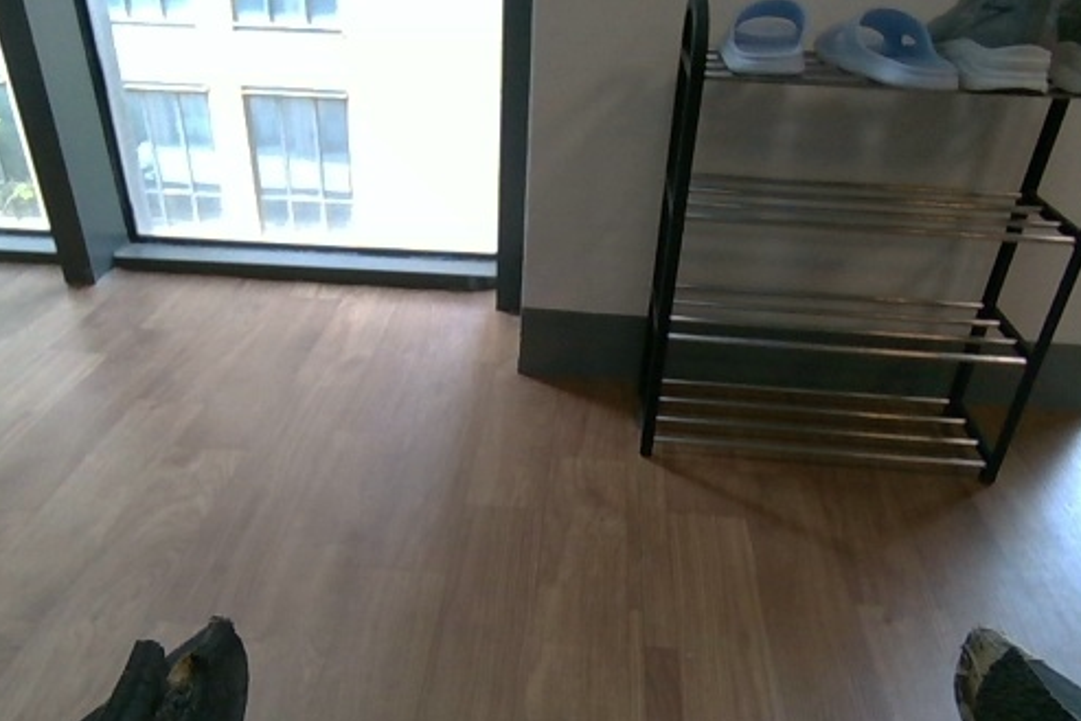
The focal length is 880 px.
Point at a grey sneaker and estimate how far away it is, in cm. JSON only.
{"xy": [990, 36], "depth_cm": 89.4}
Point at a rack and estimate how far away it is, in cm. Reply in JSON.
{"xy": [941, 338], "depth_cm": 120.5}
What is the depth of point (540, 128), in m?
1.14
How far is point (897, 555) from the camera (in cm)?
94.5
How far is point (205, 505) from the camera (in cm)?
101.3
